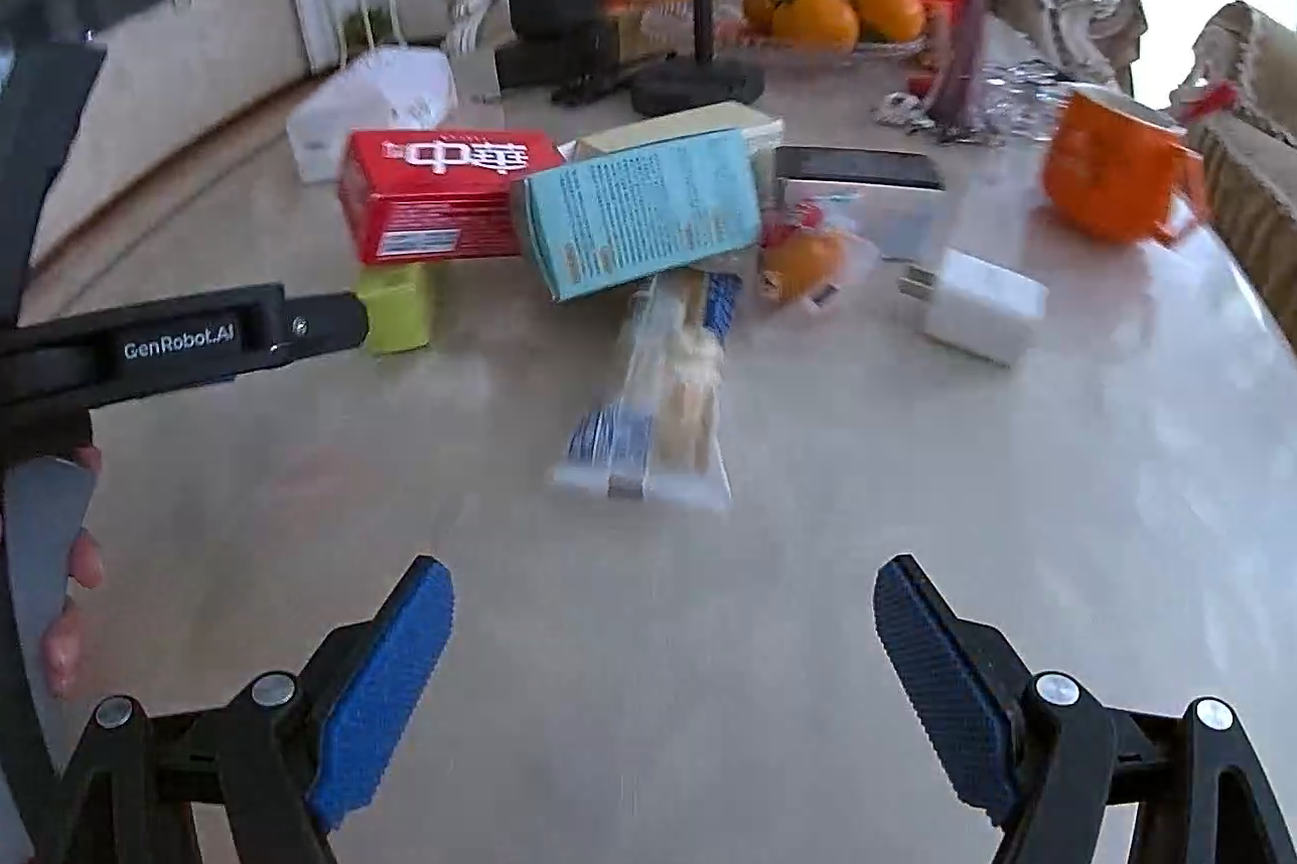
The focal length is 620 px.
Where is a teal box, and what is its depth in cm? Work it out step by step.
Pixel: (608, 220)
Edges: (524, 244), (753, 178)
Size in pixels = sqrt((753 - 524)^2 + (244 - 178)^2) = 238 px
Real size: about 8.4 cm
Depth = focal length * real size / size in pixels = 620 * 8.4 / 238 = 21.9 cm
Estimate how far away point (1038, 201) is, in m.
0.332
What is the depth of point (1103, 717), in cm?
6.0
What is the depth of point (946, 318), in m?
0.222
